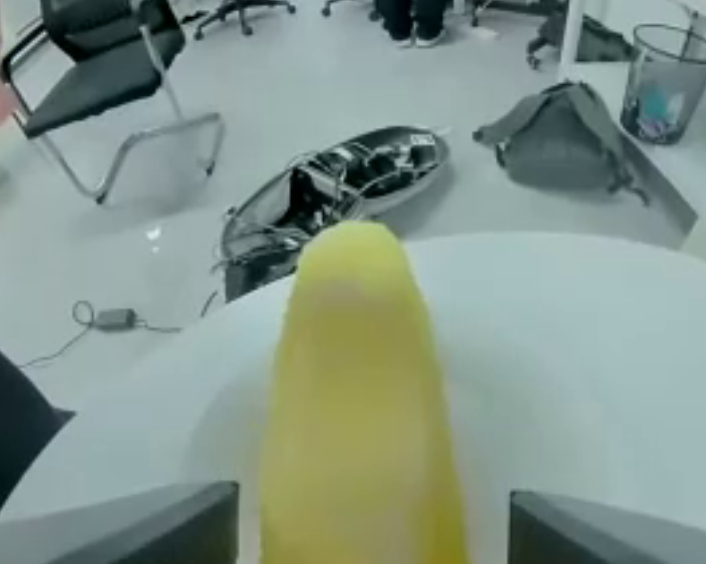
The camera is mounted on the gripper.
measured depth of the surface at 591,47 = 57.0 in
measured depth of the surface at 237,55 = 80.6 in
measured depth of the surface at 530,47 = 59.2 in
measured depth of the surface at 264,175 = 51.7 in
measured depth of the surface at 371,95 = 60.8 in
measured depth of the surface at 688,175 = 31.9 in
